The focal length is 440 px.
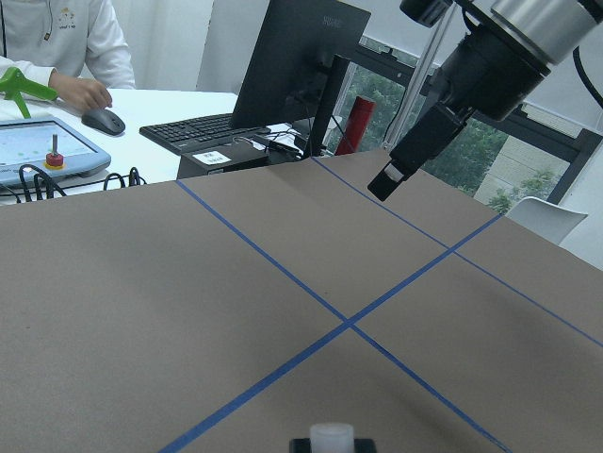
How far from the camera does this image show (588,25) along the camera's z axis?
1.144ft

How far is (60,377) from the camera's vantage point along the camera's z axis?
395 millimetres

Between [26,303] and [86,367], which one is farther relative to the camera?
[26,303]

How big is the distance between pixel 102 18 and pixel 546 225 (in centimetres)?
177.6

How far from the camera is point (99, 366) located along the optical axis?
417 mm

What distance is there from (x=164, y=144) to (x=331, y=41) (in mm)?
497

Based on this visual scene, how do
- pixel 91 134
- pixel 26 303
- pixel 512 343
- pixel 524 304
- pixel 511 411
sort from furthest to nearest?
pixel 91 134
pixel 524 304
pixel 512 343
pixel 511 411
pixel 26 303

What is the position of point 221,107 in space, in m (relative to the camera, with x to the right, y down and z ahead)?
(-0.277, -0.421, 1.520)

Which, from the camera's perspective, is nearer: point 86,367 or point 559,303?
point 86,367

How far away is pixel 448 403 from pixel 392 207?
53.2 centimetres

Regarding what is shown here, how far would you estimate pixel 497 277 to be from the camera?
86.6 cm

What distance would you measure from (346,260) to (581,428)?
0.396 m

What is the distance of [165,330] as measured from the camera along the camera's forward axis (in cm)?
48.1

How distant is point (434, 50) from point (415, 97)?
0.134m

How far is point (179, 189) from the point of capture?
2.464 ft

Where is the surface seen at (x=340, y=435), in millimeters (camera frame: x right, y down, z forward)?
(17, 88, 187)

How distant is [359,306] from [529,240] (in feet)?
2.250

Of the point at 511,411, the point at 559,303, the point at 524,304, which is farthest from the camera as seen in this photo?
the point at 559,303

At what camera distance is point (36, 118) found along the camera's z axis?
0.957 metres

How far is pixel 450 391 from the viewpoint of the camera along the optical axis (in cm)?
55.0

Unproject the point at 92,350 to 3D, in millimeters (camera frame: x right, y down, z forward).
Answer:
(-205, 120, 430)

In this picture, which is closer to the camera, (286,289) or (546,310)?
(286,289)

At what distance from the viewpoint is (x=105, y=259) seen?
545mm
